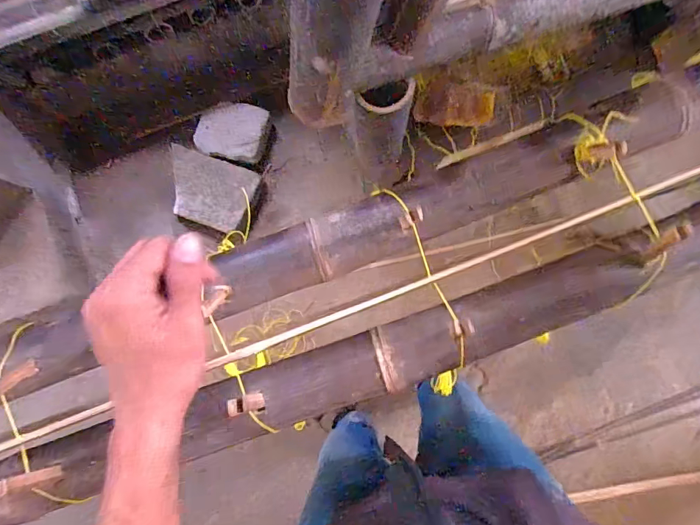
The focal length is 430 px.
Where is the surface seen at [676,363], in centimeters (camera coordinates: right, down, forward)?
(94.1, 29.1, 125.1)

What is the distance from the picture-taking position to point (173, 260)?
257 millimetres

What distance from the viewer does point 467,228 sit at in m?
0.413

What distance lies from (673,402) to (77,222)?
1.835 meters

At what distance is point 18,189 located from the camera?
41.53 inches

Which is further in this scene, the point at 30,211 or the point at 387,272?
the point at 30,211

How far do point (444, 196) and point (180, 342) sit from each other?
0.277 m

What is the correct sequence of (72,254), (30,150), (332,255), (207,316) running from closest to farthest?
(207,316), (332,255), (30,150), (72,254)

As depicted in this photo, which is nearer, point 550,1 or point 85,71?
point 550,1

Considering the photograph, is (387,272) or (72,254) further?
(72,254)

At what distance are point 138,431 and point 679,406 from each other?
1533 millimetres

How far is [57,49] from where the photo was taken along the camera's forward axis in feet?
3.682

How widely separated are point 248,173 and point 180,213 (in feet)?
0.762

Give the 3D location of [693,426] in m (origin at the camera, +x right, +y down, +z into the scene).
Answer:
(1.006, 0.480, 1.273)

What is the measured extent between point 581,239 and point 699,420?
127.3 centimetres

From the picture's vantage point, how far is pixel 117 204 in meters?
1.398

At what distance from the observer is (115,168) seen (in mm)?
1365

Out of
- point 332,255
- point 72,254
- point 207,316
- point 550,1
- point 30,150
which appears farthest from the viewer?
point 72,254

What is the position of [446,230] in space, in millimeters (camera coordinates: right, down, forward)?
(93, -31, 414)

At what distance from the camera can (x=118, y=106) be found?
4.221 feet

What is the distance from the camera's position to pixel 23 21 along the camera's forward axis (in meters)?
1.038

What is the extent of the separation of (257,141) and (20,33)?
627mm

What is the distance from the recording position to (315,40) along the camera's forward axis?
1.216 m
